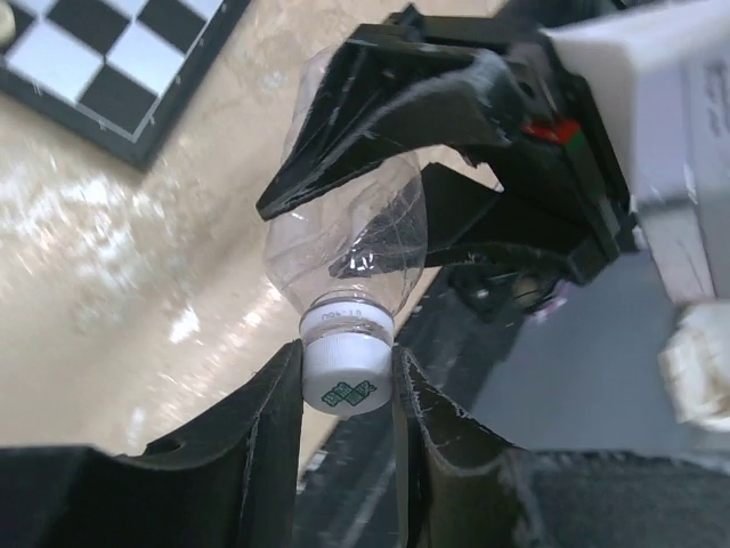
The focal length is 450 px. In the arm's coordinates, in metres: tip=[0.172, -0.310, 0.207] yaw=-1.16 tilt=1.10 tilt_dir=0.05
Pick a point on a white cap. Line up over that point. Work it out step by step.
White cap: at (346, 370)
Where the gripper would land: (347, 351)
Error right in the picture: about -0.011 m
Error up in the picture: about -0.005 m
Picture right, in the arm's axes = (cos(yaw), sin(yaw)) = (cos(-1.16), sin(-1.16)) = (0.399, -0.917)
Picture up, in the arm's axes = (-sin(yaw), cos(yaw)) = (0.917, 0.399)
Move = error right * picture right + error up * picture up = -0.011 * (0.399, -0.917) + (-0.005) * (0.917, 0.399) = (-0.009, 0.008) m
Target = tip + move = (0.172, -0.310) + (-0.009, 0.008) = (0.163, -0.302) m
Distance to move = sqrt((-0.009)^2 + 0.008^2) = 0.012 m
Lined up to begin with (within 0.02 m)? 0.012 < 0.02, so yes
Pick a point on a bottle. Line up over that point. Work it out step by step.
Bottle: at (346, 256)
Where the gripper would land: (347, 351)
Error right in the picture: about 0.000 m
Error up in the picture: about 0.033 m
Picture right, in the arm's axes = (cos(yaw), sin(yaw)) = (cos(-1.16), sin(-1.16)) = (0.399, -0.917)
Picture up, in the arm's axes = (-sin(yaw), cos(yaw)) = (0.917, 0.399)
Move = error right * picture right + error up * picture up = 0.000 * (0.399, -0.917) + 0.033 * (0.917, 0.399) = (0.030, 0.013) m
Target = tip + move = (0.172, -0.310) + (0.030, 0.013) = (0.202, -0.297) m
Distance to move = sqrt(0.030^2 + 0.013^2) = 0.033 m
Lined up to begin with (within 0.02 m)? 0.033 >= 0.02, so no
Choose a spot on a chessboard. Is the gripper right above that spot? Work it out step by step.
Chessboard: at (112, 69)
Where the gripper would land: (347, 351)
Error right in the picture: about -0.066 m
Error up in the picture: about 0.169 m
Picture right, in the arm's axes = (cos(yaw), sin(yaw)) = (cos(-1.16), sin(-1.16)) = (0.399, -0.917)
Picture up, in the arm's axes = (-sin(yaw), cos(yaw)) = (0.917, 0.399)
Move = error right * picture right + error up * picture up = -0.066 * (0.399, -0.917) + 0.169 * (0.917, 0.399) = (0.129, 0.128) m
Target = tip + move = (0.172, -0.310) + (0.129, 0.128) = (0.301, -0.182) m
Distance to move = sqrt(0.129^2 + 0.128^2) = 0.182 m
Lined up (within 0.02 m)? 0.182 >= 0.02, so no
